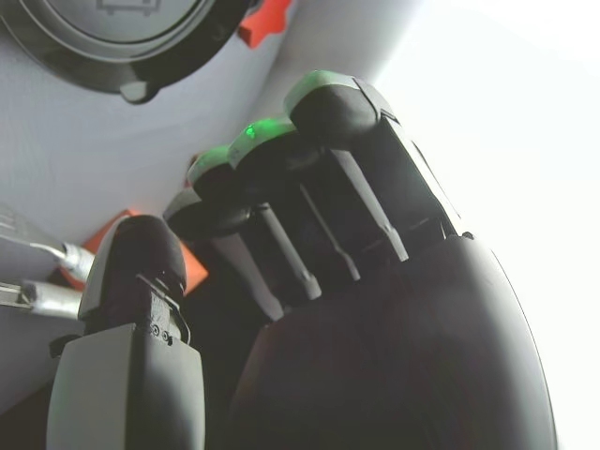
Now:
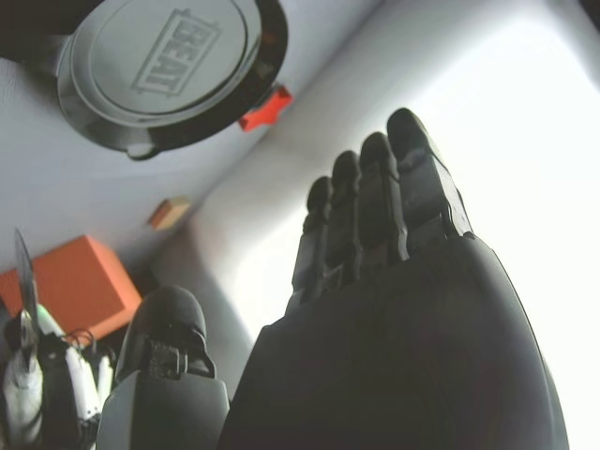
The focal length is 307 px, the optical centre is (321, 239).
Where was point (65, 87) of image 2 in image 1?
[13, 15]
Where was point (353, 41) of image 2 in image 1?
out of view
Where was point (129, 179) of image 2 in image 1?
[147, 136]
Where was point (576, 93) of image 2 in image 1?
out of view
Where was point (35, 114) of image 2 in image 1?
[7, 67]
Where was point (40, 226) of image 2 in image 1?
[79, 203]
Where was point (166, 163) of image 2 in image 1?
[179, 106]
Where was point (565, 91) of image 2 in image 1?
out of view
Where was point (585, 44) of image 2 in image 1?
out of view
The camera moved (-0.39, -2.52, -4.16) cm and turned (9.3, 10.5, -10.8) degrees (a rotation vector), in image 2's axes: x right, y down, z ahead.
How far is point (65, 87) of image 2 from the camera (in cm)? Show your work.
In image 1: (13, 15)
Lens distortion: too large to triangulate
Depth: about 16.8 cm
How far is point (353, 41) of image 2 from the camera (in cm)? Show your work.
In image 1: out of view, so can't triangulate
Depth: about 32.2 cm
